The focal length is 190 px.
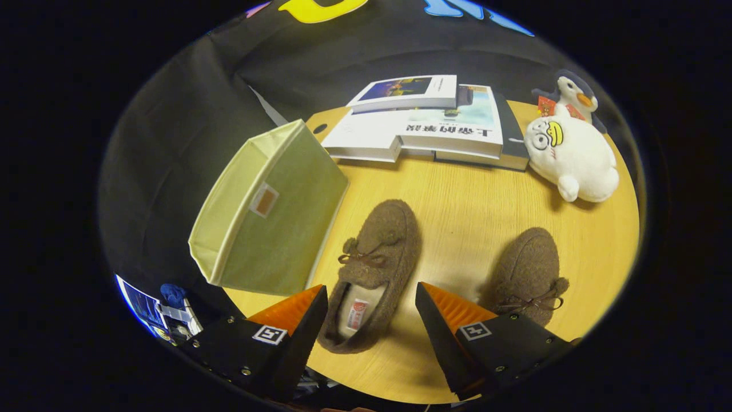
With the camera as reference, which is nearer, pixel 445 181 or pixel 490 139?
pixel 490 139

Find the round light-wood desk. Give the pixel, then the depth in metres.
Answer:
(474, 200), 0.249 metres

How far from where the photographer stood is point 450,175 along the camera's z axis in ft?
0.94

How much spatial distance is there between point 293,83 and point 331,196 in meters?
0.70

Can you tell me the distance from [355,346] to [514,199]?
303 millimetres

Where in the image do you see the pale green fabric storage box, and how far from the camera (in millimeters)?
[269,212], 206 millimeters

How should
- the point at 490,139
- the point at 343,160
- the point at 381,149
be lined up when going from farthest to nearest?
the point at 343,160 > the point at 381,149 > the point at 490,139

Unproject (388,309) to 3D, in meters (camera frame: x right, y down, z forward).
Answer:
(0.016, 0.115, 0.172)

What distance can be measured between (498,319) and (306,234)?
0.27 meters

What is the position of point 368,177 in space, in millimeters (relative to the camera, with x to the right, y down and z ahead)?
(-8, -78, 350)

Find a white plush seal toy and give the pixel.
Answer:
(572,157)

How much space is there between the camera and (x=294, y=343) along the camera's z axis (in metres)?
0.06

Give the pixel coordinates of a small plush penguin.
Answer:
(574, 94)

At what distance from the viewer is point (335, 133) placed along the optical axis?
345mm

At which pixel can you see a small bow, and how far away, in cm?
(370, 257), 20.3 cm

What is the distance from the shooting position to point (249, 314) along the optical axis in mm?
284

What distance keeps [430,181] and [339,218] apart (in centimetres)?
17.3

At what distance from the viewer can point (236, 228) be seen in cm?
16.6

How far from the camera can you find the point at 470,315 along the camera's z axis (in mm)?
81

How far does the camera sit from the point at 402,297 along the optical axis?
220 millimetres

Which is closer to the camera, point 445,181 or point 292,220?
point 292,220

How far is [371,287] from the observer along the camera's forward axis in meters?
0.18
